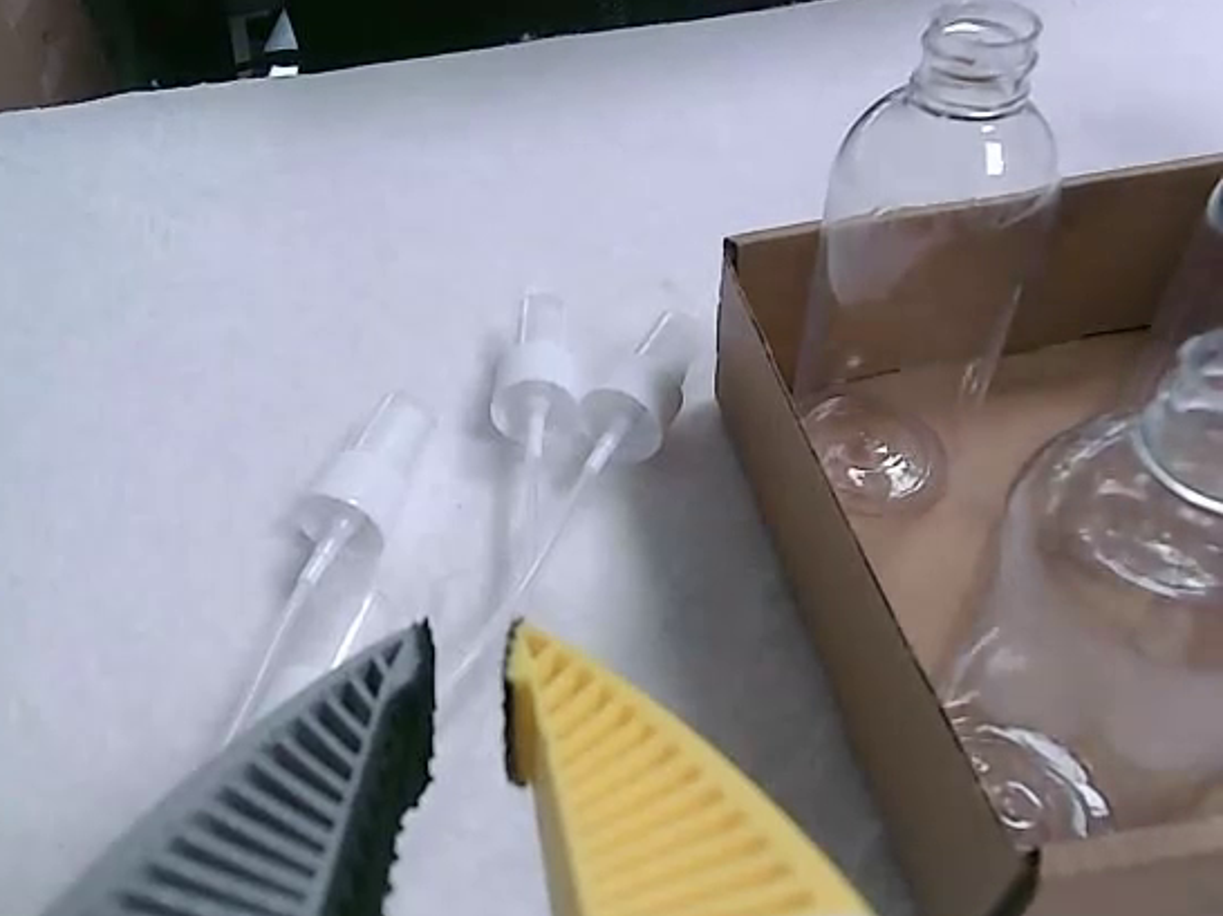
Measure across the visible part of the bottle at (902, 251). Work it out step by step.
True size ≈ 4.1 cm
Endpoints: (821, 237), (1028, 274)
Size in pixels = √((1028 − 821)² + (274 − 237)²) = 210 px
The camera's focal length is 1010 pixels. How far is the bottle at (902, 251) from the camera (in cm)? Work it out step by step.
Depth = focal length × true size / size in pixels = 1010 × 4.1 / 210 = 19.7 cm
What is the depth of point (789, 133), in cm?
37.6
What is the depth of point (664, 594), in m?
0.235
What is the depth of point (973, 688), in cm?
21.4
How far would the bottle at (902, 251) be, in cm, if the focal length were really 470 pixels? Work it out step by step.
Depth = focal length × true size / size in pixels = 470 × 4.1 / 210 = 9.2 cm
